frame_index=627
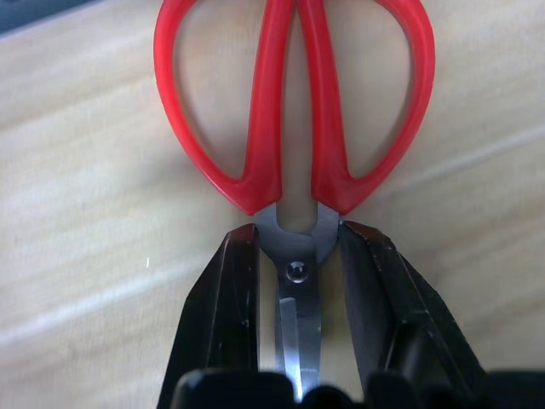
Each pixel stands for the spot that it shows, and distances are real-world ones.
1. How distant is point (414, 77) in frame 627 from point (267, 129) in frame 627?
About 52 millimetres
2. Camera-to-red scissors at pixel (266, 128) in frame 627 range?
About 109 millimetres
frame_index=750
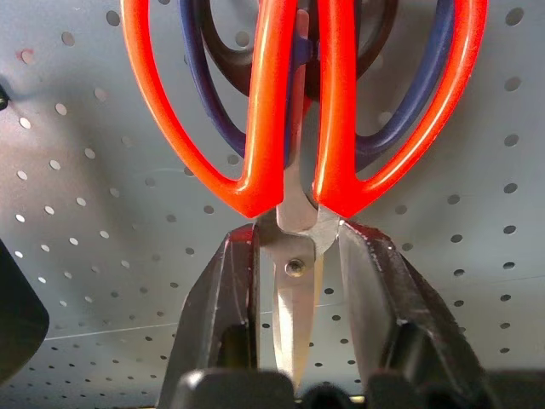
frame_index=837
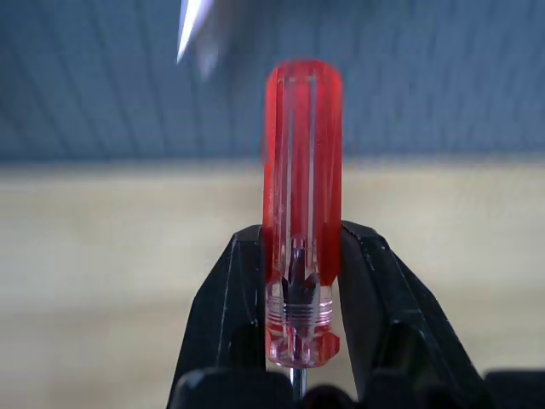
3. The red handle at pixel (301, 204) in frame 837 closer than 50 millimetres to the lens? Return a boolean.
False
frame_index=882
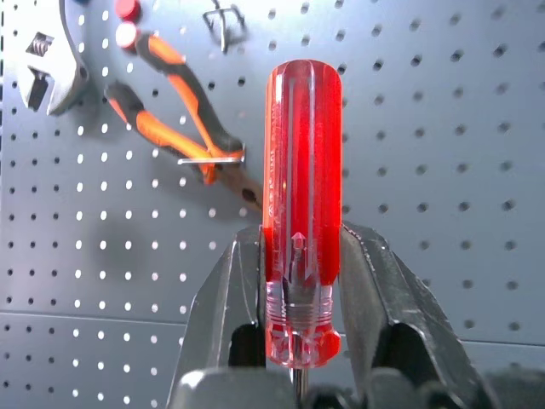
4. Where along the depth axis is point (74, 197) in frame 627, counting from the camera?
About 114 millimetres
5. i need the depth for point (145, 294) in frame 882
About 261 millimetres
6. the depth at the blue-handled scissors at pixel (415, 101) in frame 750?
About 101 millimetres
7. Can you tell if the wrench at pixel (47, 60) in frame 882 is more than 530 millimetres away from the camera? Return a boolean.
False
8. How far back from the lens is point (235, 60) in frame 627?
About 110 millimetres
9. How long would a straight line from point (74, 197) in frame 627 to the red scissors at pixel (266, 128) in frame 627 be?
About 70 millimetres
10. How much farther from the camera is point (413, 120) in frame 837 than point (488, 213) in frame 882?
47 millimetres
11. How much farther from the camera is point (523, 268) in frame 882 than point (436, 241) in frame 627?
90 millimetres
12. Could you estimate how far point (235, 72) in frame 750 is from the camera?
About 100 millimetres
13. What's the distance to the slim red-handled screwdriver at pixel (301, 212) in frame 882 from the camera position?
About 97 millimetres
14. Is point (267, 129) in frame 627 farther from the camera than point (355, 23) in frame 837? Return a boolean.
False
